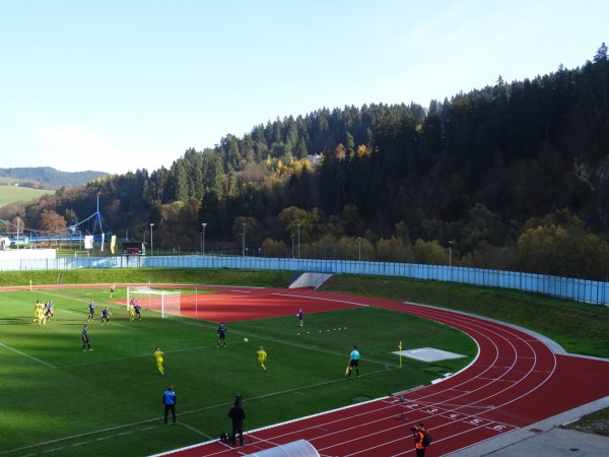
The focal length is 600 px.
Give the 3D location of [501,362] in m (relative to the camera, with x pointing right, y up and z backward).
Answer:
(11.02, -7.45, -33.56)

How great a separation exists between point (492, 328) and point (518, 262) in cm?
2969

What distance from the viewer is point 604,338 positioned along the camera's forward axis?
1558 inches

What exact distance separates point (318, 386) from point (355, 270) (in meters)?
50.8

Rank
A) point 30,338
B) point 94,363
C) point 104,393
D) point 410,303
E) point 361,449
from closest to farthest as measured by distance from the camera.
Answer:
point 361,449
point 104,393
point 94,363
point 30,338
point 410,303

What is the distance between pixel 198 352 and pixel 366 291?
36.6m

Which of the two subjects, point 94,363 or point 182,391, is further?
point 94,363

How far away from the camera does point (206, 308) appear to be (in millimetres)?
55906

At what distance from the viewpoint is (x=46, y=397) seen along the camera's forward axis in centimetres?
2572

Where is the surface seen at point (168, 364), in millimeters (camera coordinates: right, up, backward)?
(-7235, -7235, -32094)

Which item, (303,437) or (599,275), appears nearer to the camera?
(303,437)

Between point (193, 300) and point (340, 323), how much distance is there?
20.6 metres

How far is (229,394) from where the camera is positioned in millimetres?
26656

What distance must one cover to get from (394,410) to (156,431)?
9.42m

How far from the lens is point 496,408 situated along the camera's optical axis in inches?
975

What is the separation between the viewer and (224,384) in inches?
1113

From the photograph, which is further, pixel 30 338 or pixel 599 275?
pixel 599 275

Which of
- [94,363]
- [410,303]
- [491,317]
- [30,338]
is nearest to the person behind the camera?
[94,363]

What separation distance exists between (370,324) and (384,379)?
694 inches

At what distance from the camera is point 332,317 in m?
50.9

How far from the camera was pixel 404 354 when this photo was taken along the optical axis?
3531 cm

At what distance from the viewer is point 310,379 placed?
29422mm

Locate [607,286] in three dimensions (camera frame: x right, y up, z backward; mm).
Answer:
(23708, -4567, -47031)
